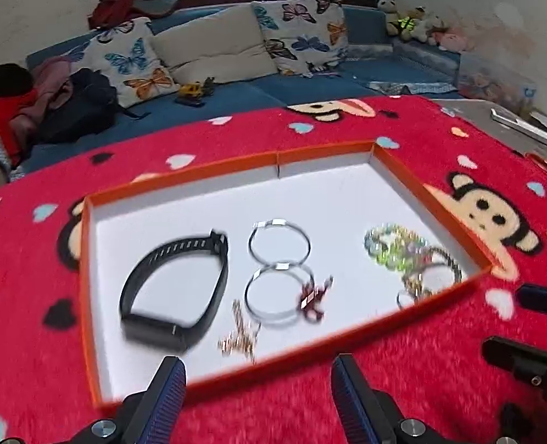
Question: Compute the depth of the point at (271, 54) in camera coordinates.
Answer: about 1707 mm

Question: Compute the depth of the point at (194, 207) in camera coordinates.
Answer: about 303 mm

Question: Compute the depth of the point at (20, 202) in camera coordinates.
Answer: about 325 mm

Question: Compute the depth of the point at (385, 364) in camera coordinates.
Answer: about 201 mm

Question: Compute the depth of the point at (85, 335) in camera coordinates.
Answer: about 171 mm

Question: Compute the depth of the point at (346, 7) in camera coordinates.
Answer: about 1900 mm

